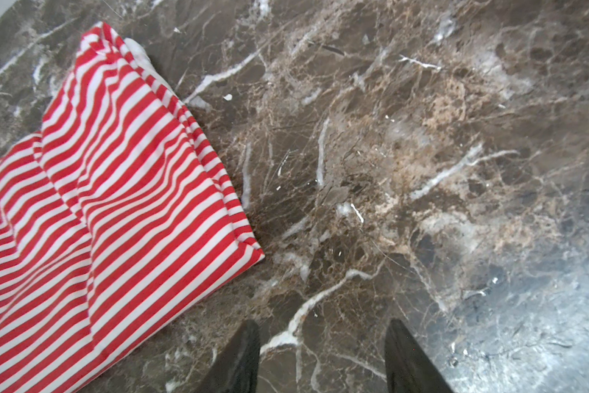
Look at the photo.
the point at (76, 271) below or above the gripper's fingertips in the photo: above
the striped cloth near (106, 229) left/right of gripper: left
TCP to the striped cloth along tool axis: 0.07 m
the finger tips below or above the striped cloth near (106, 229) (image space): below
